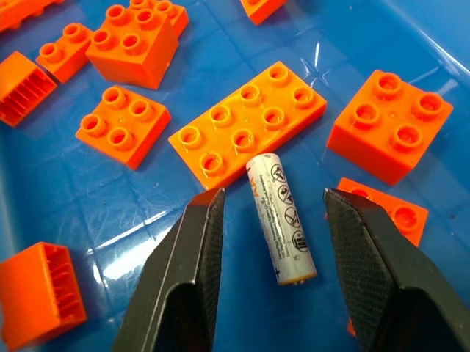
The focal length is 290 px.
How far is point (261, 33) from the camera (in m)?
0.157
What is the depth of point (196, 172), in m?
0.120
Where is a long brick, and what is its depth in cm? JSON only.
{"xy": [250, 121], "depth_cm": 12.4}
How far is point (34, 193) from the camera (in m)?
0.133
